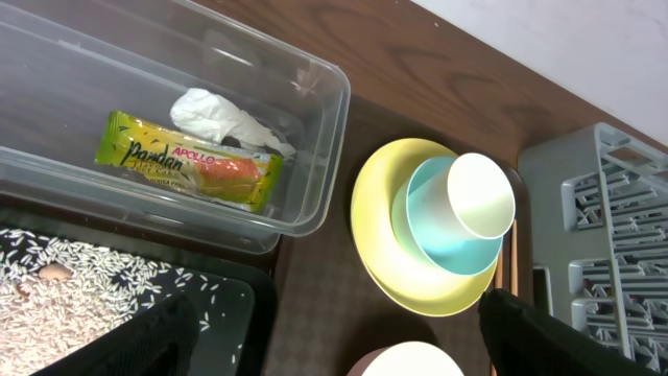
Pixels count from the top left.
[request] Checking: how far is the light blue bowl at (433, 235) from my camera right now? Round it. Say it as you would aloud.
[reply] Thirty-two centimetres.
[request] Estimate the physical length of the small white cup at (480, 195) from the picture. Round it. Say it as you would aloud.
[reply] Nine centimetres.
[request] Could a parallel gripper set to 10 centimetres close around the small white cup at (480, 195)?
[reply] Yes.
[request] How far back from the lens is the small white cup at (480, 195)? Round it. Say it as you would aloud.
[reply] Thirty centimetres.
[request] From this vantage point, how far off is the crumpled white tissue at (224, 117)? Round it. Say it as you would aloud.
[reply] Twenty-eight centimetres.
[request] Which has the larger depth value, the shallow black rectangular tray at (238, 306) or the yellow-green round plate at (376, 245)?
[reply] The yellow-green round plate.
